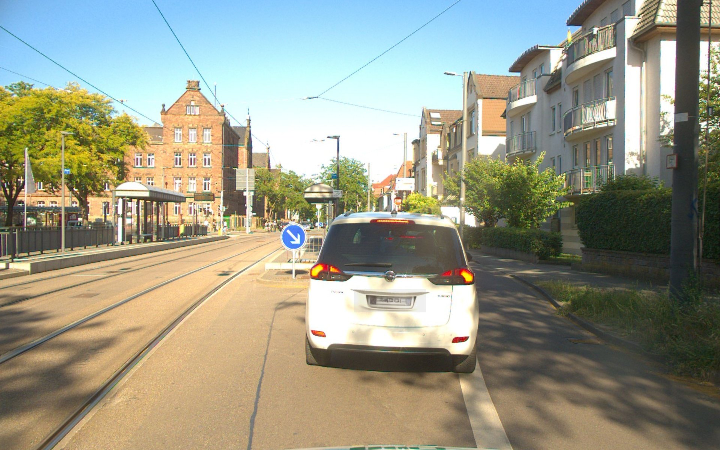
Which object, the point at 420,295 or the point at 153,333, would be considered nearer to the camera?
the point at 420,295

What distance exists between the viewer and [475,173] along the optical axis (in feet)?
112

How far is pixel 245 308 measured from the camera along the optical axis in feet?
35.2

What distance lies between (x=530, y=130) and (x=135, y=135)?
37.7 m

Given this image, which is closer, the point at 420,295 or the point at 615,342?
the point at 420,295

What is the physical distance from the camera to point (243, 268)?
20061 mm

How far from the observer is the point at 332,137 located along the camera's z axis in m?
25.3

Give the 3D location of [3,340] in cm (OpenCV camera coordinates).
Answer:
(-473, 148, 792)

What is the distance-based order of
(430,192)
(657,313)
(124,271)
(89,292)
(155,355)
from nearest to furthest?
(155,355), (657,313), (89,292), (124,271), (430,192)

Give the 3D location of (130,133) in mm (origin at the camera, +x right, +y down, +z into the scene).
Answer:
(-22003, -7826, 56616)

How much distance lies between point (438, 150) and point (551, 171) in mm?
29783

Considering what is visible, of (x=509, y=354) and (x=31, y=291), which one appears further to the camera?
(x=31, y=291)

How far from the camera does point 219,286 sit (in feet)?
48.1

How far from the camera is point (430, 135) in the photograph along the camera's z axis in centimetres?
6709

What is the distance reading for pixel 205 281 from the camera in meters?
15.6

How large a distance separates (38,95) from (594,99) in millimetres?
44922

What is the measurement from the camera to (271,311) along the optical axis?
10.5 m

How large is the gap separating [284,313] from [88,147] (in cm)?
5188

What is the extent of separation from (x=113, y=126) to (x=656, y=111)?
47123mm

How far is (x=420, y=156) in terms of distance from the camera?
71.3 meters

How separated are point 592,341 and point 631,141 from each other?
18.8 meters

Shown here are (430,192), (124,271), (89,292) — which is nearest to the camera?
(89,292)

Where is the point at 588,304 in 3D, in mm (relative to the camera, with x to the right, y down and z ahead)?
(3889, 1378, 10561)
